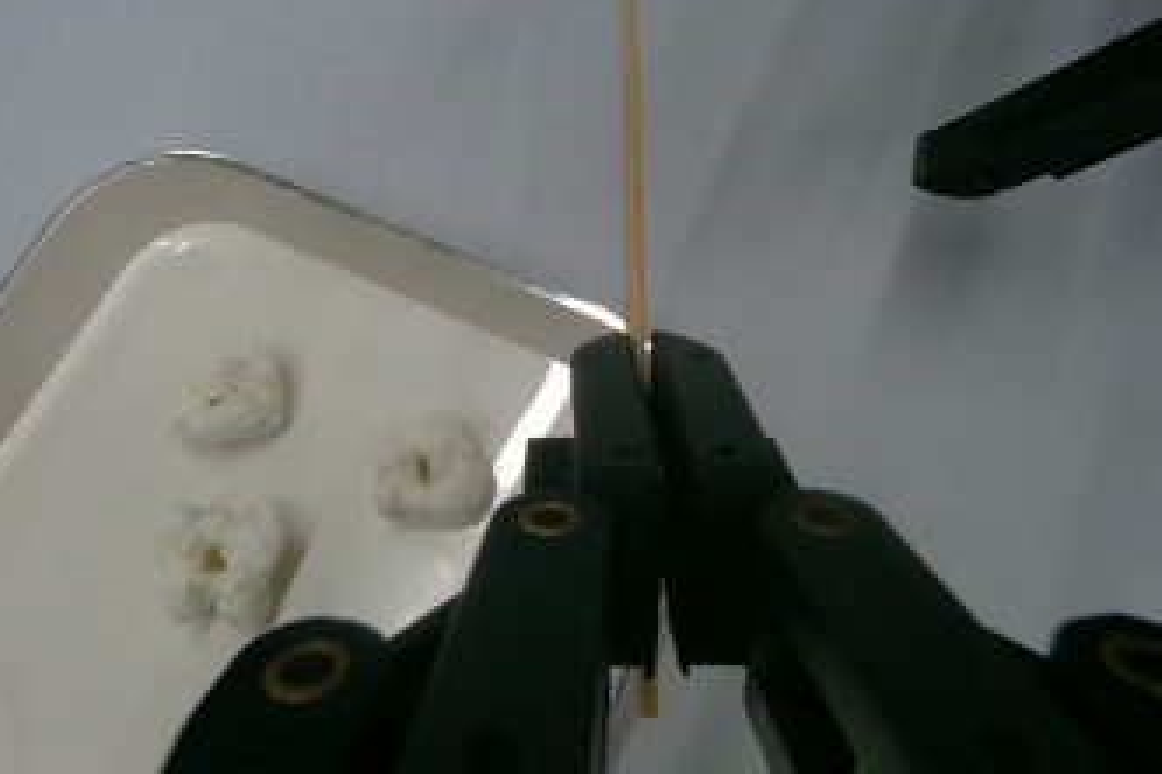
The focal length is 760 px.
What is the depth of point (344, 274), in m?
0.173
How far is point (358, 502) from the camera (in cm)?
15.6
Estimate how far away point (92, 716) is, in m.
0.147
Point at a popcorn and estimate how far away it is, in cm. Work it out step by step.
Pixel: (432, 471)
Edges: (376, 471), (491, 471)
Apparent size = 491 - 376 = 115 px
True size ≈ 2.3 cm
Distance from the camera = focal length * true size / apparent size = 760 * 2.3 / 115 = 15.2 cm
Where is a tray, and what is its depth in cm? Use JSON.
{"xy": [12, 663], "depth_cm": 15.1}
